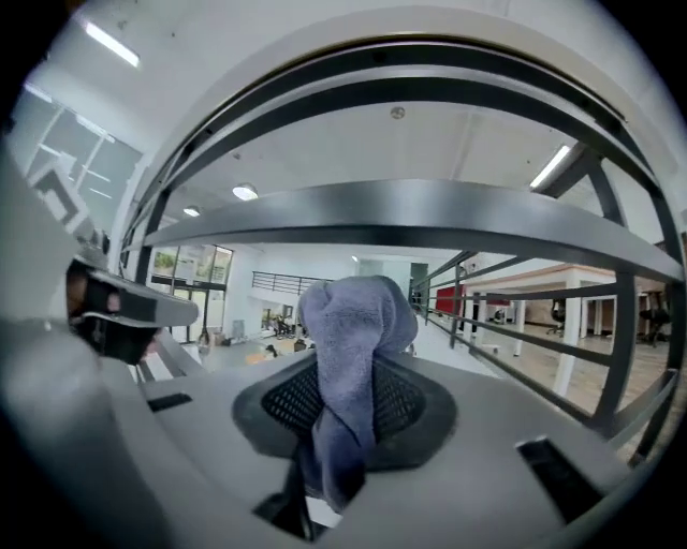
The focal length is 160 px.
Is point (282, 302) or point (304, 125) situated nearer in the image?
point (304, 125)

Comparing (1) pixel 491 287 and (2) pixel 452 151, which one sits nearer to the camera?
(1) pixel 491 287

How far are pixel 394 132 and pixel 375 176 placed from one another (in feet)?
4.862

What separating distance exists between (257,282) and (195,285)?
3.065 metres

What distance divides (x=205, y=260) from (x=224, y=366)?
4.564 metres

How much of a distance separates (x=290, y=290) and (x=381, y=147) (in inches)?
260.98

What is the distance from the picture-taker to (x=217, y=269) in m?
6.533

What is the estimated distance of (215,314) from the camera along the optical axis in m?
6.366

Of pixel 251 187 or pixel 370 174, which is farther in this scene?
pixel 370 174

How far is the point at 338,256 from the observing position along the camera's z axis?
724.4 cm

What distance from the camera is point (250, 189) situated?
8.845 ft

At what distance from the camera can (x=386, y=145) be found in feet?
9.631

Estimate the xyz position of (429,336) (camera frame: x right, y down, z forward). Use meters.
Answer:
(1.264, 0.988, 2.147)

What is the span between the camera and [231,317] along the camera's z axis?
22.800 feet

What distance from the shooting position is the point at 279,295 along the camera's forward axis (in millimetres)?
7467

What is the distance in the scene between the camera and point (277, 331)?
10.147 meters

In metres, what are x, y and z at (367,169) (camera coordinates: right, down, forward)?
(0.598, -2.611, 3.822)
